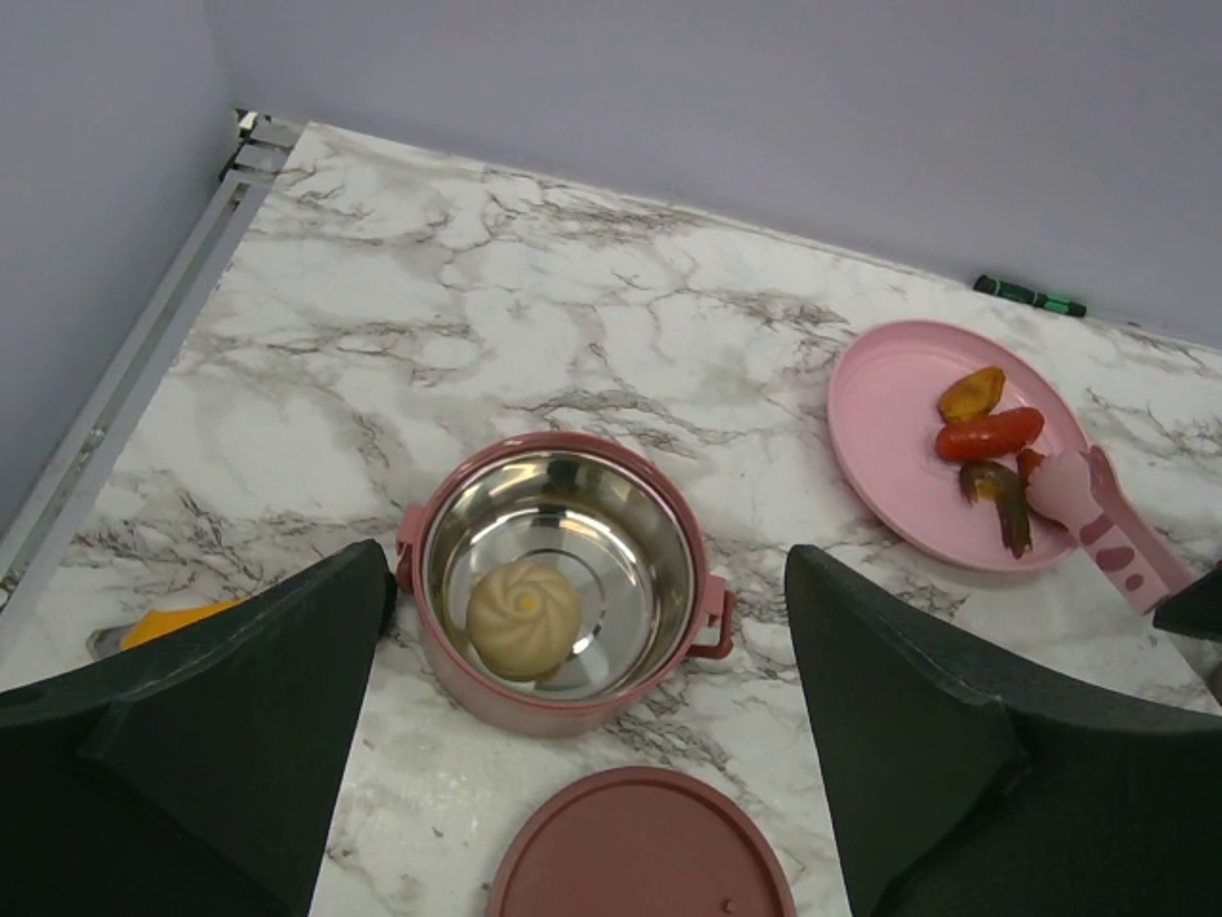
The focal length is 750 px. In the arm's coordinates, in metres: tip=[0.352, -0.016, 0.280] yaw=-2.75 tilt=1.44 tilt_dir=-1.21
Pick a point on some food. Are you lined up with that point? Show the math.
Food: at (524, 610)
Where the gripper would land, going straight down: (495, 786)
Offset right in the image ≈ 0.005 m
Offset up in the image ≈ 0.076 m
Image right, in the arm's axes = (cos(yaw), sin(yaw)) = (cos(-2.75), sin(-2.75)) = (-0.924, -0.382)
Image up, in the arm's axes = (-sin(yaw), cos(yaw)) = (0.382, -0.924)
Move = offset right * image right + offset up * image up = 0.005 * (-0.924, -0.382) + 0.076 * (0.382, -0.924) = (0.024, -0.072) m
New position = tip + move = (0.352, -0.016) + (0.024, -0.072) = (0.376, -0.088) m
Length of the move = sqrt(0.024^2 + (-0.072)^2) = 0.076 m
Lined up (within 0.02 m)? 0.076 >= 0.02, so no
